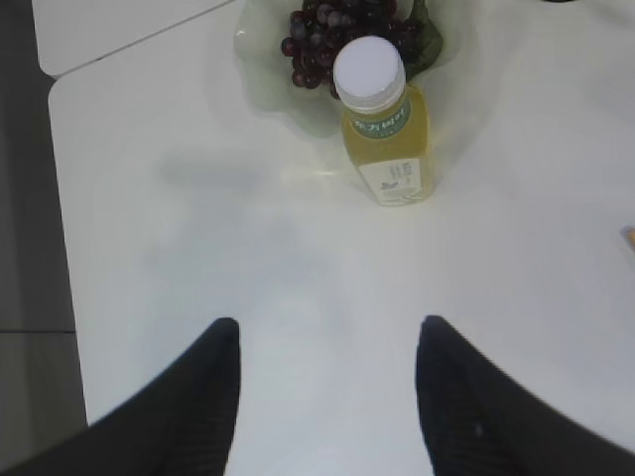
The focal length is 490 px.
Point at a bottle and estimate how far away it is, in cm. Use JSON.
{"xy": [384, 123], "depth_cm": 30.7}
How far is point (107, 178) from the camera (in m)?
0.560
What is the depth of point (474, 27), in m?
0.485
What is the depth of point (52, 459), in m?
0.064
